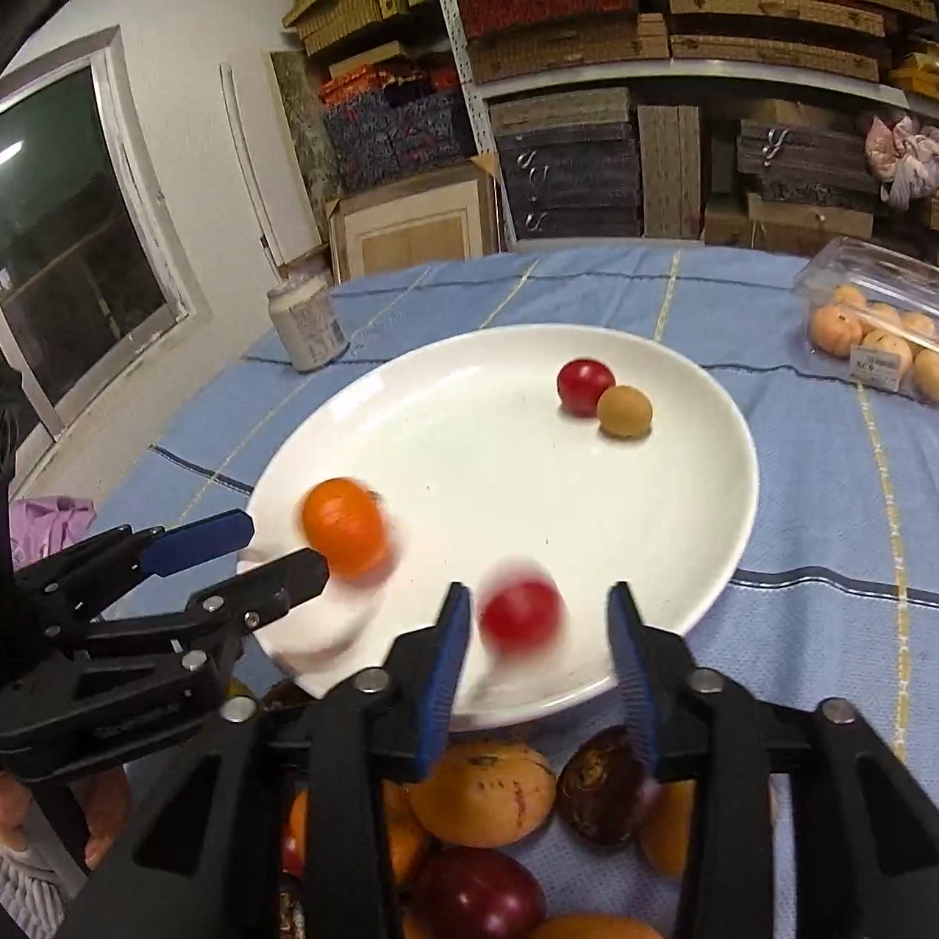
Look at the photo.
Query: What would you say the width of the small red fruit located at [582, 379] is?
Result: 2.7 centimetres
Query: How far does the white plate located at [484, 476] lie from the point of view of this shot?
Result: 24.3 centimetres
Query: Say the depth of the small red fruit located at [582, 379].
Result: 24.4 centimetres
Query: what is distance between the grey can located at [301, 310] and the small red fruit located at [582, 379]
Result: 29.1 centimetres
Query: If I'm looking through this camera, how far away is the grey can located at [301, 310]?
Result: 36.0 centimetres
